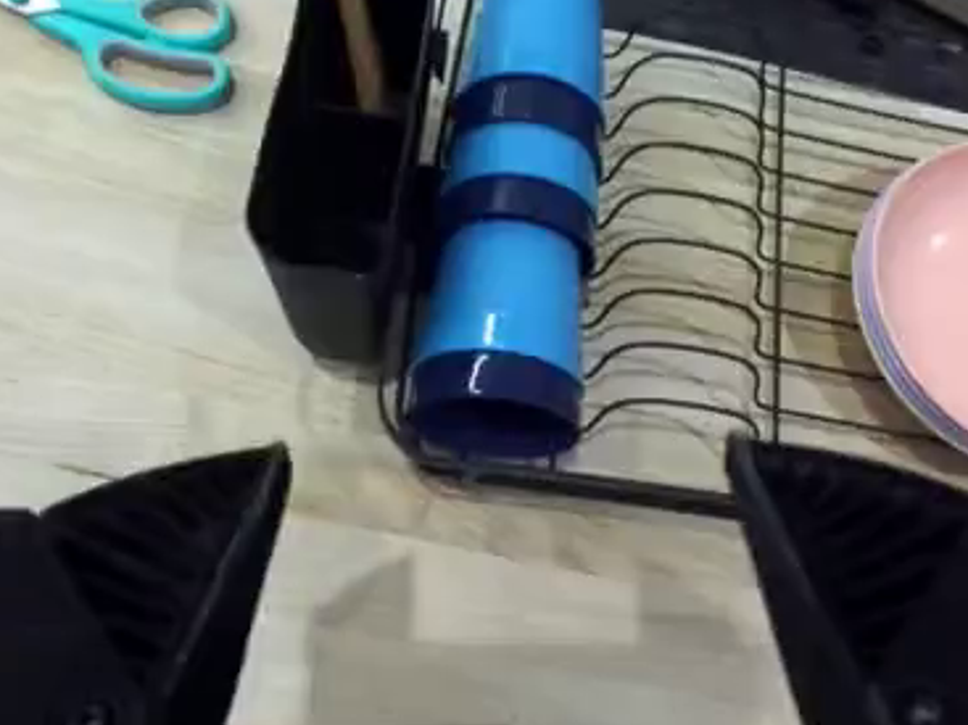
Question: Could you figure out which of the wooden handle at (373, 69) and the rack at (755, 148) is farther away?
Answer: rack

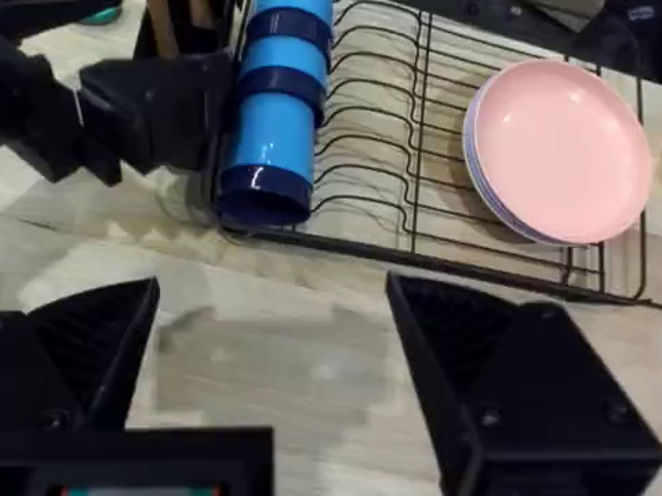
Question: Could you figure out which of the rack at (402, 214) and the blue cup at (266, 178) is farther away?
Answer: rack

